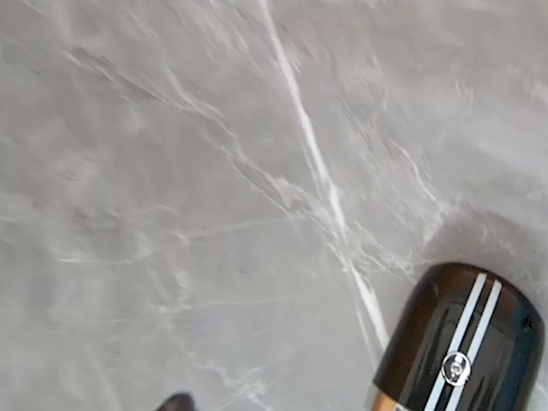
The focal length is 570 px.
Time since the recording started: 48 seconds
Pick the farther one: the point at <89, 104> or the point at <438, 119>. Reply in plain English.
Comparing the point at <438, 119> and the point at <89, 104>, the more distant object is the point at <89, 104>.
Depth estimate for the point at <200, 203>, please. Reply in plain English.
Looking through the camera, the point at <200, 203> is about 305 mm away.
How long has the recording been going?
48 seconds
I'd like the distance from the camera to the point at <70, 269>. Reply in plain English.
The camera is separated from the point at <70, 269> by 326 mm.
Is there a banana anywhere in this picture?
No, there is no banana in view.
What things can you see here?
A grey marble-patterned surface, a glossy dark rounded object with two pale stripes, and a small dark tip at the bottom edge.
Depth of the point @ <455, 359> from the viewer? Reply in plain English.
The point @ <455, 359> is at a depth of 215 mm.
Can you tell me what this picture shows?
It shows a grey surface with white marble-like veins, with a shiny dark rounded object bearing two pale stripes and a round emblem in the lower right corner.
